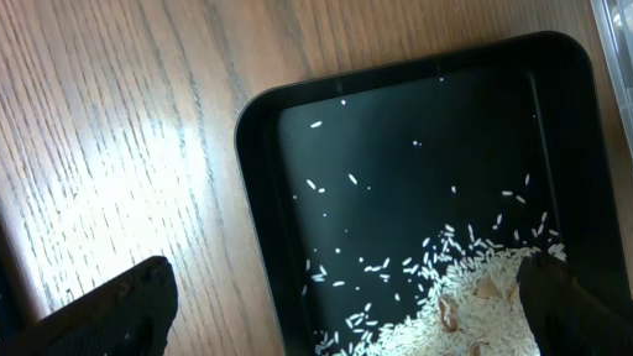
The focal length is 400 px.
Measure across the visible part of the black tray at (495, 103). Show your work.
Physical size ≈ 19.0 cm
Opposite edges: (254, 224), (604, 160)
Size in pixels = √((604 − 254)² + (224 − 160)²) = 356 px
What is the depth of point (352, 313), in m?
0.244
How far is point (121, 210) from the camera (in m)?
0.233
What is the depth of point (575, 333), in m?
0.074
